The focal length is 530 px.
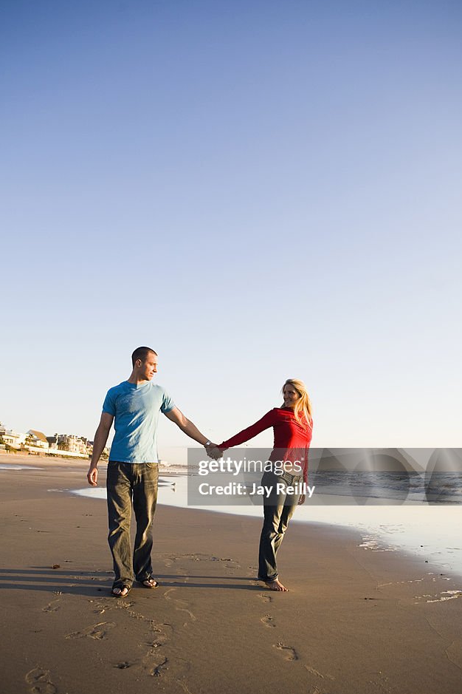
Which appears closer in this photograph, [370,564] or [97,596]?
[97,596]

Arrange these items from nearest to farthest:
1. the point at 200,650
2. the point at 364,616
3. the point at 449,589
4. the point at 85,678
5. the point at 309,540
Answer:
the point at 85,678 < the point at 200,650 < the point at 364,616 < the point at 449,589 < the point at 309,540

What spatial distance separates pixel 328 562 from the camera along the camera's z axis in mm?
6079

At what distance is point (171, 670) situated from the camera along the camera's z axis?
281cm

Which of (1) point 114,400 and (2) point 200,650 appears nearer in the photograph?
(2) point 200,650

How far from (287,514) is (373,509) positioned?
843cm

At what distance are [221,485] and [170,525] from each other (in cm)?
1226

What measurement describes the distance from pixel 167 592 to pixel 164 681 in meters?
1.86

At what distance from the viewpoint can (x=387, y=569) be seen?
5.69 metres

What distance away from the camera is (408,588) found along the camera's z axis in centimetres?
481

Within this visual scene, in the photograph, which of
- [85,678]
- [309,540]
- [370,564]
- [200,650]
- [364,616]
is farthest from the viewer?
[309,540]

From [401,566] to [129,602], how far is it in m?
3.21

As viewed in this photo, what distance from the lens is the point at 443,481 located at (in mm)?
29001

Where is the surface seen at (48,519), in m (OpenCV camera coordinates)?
(-2.94, 2.79, 8.57)

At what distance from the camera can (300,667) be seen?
2932 millimetres

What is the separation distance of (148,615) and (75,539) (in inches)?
134

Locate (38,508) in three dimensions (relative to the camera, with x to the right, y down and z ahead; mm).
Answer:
(-3591, 3031, 9917)

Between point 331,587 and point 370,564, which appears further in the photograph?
point 370,564

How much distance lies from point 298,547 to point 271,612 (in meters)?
3.15

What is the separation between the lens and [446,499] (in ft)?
58.0

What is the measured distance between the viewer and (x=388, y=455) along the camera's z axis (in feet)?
189

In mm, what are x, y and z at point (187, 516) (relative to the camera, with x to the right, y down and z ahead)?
(-826, 3223, 9996)

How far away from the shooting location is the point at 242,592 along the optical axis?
4.63 metres
